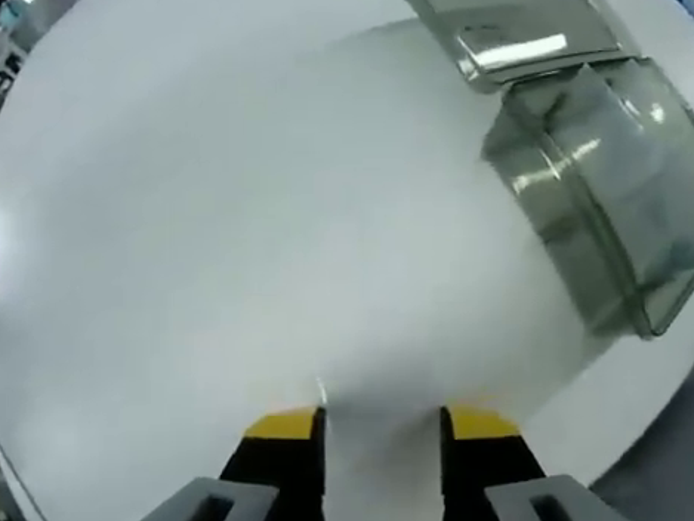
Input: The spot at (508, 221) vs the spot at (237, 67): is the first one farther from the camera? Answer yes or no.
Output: No.
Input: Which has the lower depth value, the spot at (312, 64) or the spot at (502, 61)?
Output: spot at (502, 61)
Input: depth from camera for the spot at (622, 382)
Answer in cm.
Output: 11.1
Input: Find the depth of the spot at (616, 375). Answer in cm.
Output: 11.2
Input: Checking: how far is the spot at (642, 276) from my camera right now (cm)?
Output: 11.3
